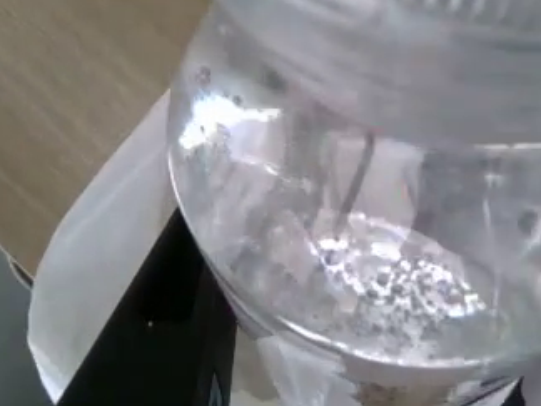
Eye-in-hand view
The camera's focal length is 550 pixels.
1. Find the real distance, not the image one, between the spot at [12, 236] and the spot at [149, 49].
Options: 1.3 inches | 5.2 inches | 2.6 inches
5.2 inches
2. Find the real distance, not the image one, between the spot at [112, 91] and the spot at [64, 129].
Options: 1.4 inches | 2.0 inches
1.4 inches
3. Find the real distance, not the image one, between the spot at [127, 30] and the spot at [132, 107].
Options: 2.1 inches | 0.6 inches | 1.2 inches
2.1 inches
